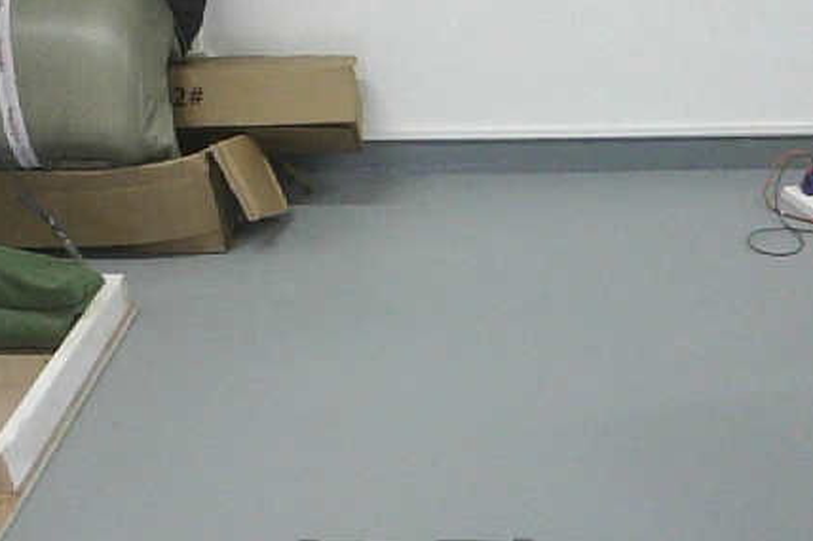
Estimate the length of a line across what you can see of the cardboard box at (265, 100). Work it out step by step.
Real span ≈ 23.8 cm
Opposite edges: (265, 58), (266, 151)
Span in the image = √((266 − 265)² + (151 − 58)²) = 93 px
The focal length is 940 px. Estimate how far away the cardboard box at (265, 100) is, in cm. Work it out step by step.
Distance from the camera = focal length × real span / span in the image = 940 × 23.8 / 93 = 240.6 cm
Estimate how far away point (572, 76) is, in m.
2.690
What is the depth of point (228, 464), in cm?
164.0
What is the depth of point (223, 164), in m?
2.310
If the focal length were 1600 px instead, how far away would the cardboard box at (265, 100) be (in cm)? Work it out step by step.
Distance from the camera = focal length × real span / span in the image = 1600 × 23.8 / 93 = 409.5 cm
